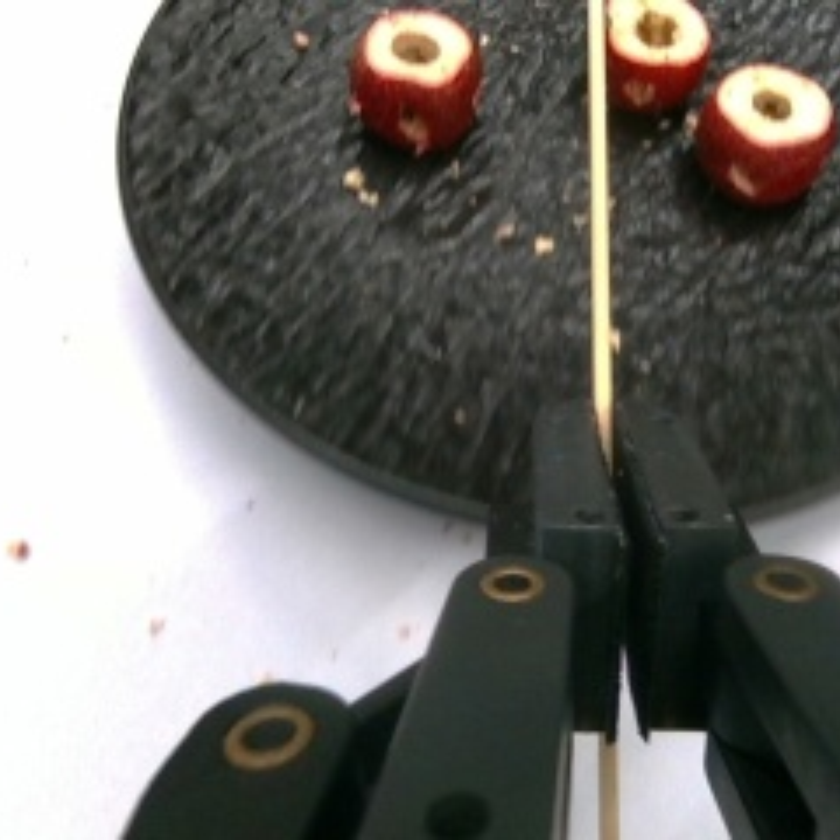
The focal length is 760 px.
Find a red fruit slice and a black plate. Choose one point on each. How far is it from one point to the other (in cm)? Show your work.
Red fruit slice: pixel (414, 61), depth: about 17.5 cm
Black plate: pixel (383, 320), depth: about 15.7 cm
Offset in the image plane: about 6.3 cm
Depth offset = 17.5 - 15.7 = 1.8 cm
Distance = sqrt(offset in the image plane^2 + depth offset^2) = sqrt(6.3^2 + 1.8^2) = 6.6 cm
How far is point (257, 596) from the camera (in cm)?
14.6
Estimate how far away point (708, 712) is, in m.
0.078
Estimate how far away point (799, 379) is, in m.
0.157
